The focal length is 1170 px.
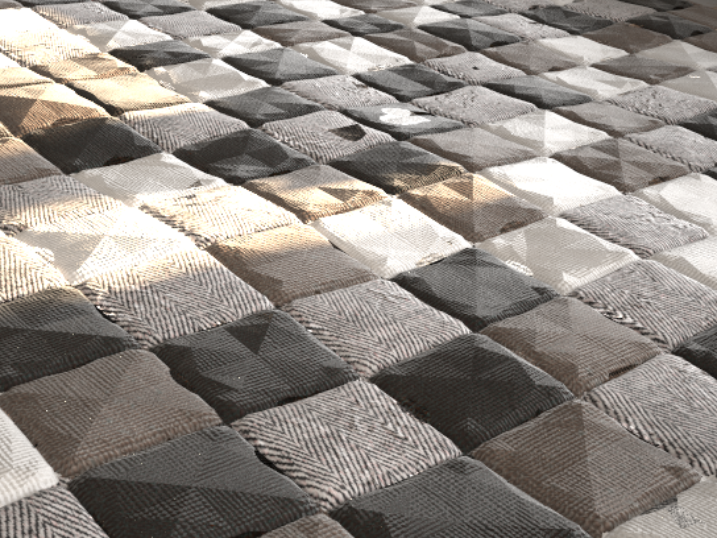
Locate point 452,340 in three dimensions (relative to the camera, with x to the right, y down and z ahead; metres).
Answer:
(0.07, 0.05, 0.83)

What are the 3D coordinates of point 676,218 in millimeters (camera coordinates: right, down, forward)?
(290, -47, 1074)

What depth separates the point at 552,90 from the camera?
138 centimetres

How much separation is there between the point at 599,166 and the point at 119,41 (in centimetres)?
61

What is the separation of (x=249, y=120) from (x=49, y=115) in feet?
0.66

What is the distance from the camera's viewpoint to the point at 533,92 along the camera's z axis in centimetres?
136

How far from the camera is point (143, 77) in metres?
1.30

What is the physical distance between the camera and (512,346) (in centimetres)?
83

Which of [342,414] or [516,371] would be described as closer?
[342,414]

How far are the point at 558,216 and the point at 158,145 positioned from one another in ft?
1.27

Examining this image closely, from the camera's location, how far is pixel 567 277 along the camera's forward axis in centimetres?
94

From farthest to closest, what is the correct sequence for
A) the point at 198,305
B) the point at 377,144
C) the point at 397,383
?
the point at 377,144
the point at 198,305
the point at 397,383

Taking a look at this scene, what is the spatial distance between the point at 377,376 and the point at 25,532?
0.26 metres

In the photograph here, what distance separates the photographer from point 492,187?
109 cm

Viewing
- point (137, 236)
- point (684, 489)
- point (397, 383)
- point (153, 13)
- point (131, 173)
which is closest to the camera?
point (684, 489)

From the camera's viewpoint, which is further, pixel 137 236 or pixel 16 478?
pixel 137 236

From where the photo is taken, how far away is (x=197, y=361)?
0.78 m

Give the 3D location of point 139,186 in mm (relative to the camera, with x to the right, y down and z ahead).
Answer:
(-195, -73, 1029)

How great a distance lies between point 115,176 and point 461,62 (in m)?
0.56

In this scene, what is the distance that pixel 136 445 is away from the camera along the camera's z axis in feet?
2.27

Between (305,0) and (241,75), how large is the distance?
0.39 metres

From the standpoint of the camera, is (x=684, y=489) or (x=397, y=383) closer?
(x=684, y=489)

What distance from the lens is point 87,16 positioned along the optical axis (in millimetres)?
1491
